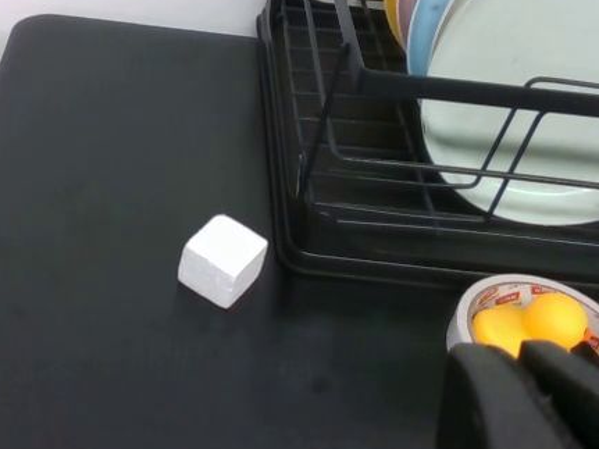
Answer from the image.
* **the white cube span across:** 4.5 cm
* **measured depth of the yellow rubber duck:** 43.8 cm
